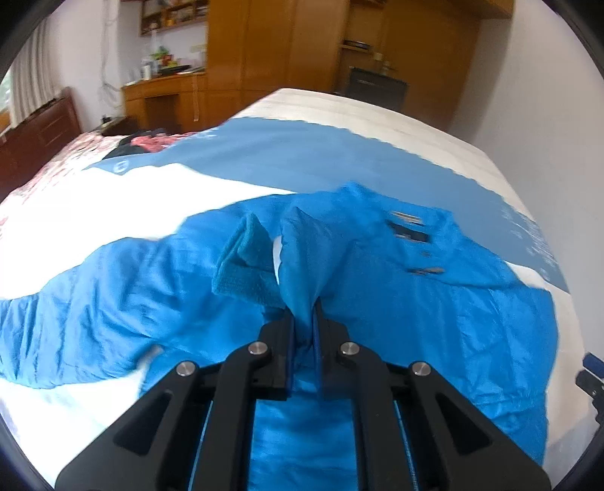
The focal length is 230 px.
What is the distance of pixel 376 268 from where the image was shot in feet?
0.737

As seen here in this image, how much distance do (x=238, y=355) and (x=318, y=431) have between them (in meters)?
0.108

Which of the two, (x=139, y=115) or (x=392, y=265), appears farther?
(x=139, y=115)

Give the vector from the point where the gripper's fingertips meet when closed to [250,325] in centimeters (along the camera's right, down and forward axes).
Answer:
(-3.9, 2.3, 3.4)

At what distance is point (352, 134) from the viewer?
502mm

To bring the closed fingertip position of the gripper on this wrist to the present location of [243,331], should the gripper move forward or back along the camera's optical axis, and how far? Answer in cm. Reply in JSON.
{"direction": "forward", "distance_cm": 2.9}

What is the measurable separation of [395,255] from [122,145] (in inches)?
51.33

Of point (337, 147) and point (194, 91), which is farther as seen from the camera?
point (194, 91)

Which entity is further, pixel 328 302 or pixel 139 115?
pixel 139 115

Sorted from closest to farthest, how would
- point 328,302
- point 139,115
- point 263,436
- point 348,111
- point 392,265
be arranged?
point 263,436 < point 328,302 < point 392,265 < point 348,111 < point 139,115

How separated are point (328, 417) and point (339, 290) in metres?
0.107

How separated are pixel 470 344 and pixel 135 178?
521mm

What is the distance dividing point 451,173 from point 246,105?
6.030 feet

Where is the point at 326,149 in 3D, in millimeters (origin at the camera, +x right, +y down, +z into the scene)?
(45, -191, 422)

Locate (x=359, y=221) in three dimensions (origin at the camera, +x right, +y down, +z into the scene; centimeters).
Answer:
(6.4, -3.0, 26.0)

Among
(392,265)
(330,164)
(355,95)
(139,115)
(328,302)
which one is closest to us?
(328,302)

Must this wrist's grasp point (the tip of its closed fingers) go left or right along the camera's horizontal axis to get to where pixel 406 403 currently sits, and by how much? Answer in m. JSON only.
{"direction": "right", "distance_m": 0.035}

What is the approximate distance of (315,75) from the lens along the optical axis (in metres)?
1.461

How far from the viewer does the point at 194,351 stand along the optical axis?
0.148 meters

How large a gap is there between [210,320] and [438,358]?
8.02 inches

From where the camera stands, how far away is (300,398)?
0.459 feet

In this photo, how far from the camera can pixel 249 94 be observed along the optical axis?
1.636m

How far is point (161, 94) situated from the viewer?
161.3 cm

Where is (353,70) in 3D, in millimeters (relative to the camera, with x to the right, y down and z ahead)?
(362, -1267, 1283)

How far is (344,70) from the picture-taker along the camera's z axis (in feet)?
5.080

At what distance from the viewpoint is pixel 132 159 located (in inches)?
13.70

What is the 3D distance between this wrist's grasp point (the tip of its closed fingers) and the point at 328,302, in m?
0.062
